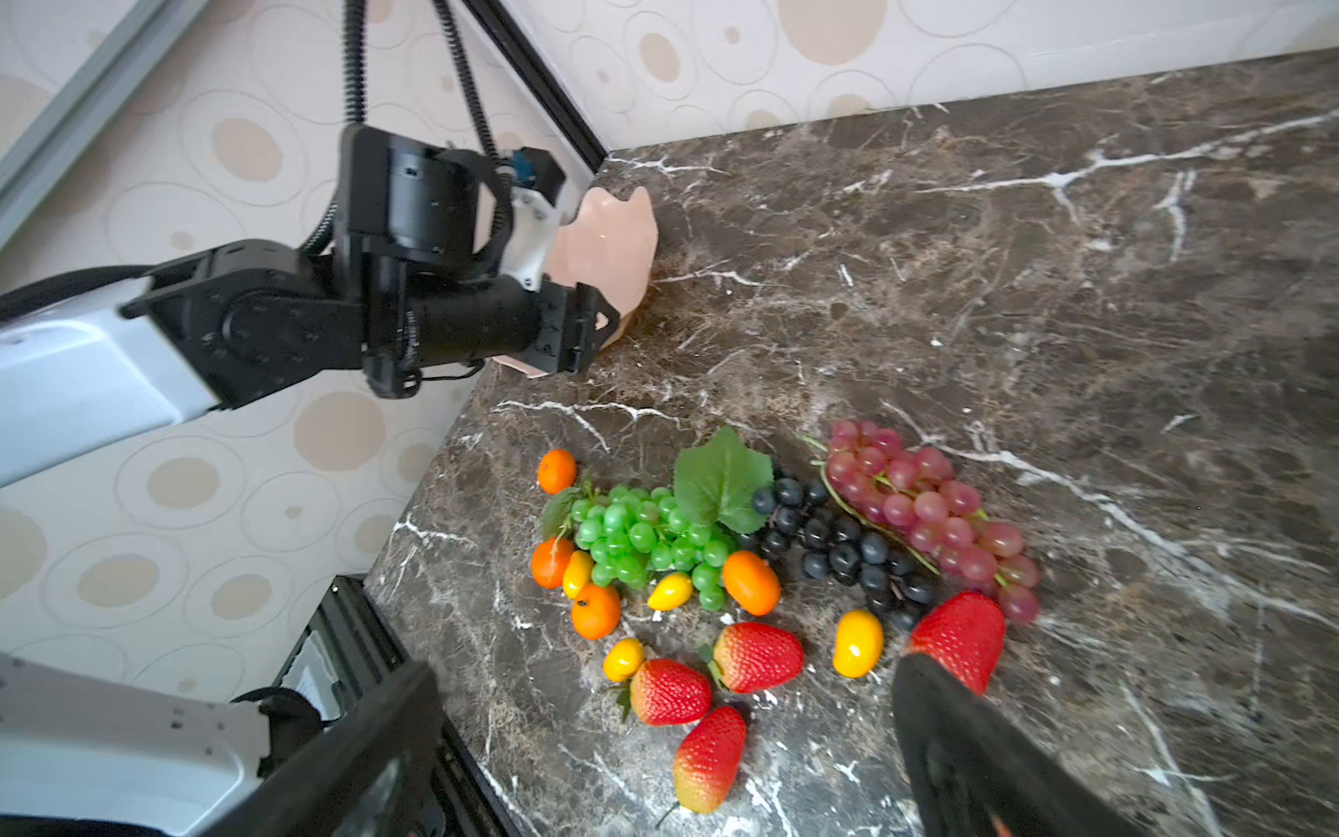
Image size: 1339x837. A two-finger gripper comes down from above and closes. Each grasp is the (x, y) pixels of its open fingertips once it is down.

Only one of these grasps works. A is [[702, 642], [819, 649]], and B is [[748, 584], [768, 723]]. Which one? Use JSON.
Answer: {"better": "A", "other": "blocked"}

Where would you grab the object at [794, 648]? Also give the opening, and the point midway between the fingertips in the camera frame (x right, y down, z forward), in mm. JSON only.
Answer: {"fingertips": [[704, 635], [818, 677]], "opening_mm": 85, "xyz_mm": [61, 157, 327]}

